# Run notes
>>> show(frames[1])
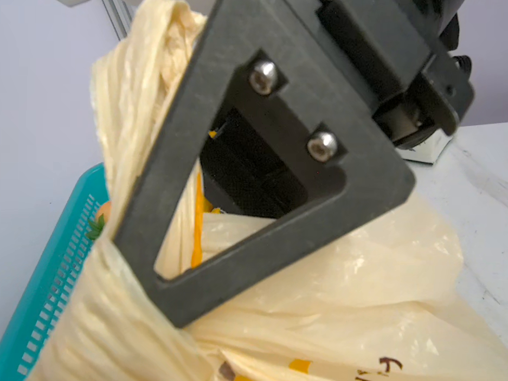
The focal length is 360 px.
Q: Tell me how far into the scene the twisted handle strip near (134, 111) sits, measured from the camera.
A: 0.085 metres
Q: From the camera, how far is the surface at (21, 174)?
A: 0.496 metres
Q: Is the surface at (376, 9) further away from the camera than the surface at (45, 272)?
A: no
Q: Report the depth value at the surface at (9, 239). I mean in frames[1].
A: 0.475 metres
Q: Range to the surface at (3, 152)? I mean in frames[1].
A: 0.476 metres
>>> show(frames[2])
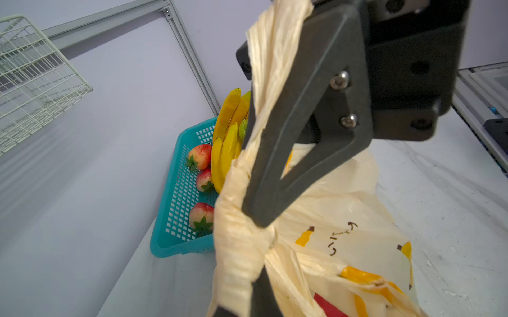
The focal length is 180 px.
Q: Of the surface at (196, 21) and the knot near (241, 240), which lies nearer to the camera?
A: the knot near (241, 240)
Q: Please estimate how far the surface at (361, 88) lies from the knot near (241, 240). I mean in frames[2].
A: 0.079 metres
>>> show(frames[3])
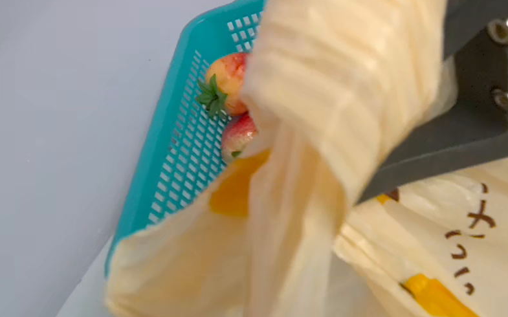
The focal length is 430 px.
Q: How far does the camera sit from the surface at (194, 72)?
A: 0.505 metres
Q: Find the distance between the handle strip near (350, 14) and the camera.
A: 0.057 metres
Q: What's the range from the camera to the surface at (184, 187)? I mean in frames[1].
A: 0.081 metres
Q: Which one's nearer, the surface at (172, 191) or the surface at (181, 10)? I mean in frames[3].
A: the surface at (172, 191)
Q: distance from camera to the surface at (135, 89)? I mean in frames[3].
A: 0.567 metres
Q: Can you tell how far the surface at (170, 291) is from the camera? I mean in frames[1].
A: 0.080 metres
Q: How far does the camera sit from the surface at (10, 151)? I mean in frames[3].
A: 0.466 metres
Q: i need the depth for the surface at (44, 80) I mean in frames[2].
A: 0.316 metres
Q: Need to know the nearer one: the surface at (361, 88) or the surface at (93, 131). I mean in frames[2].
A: the surface at (361, 88)
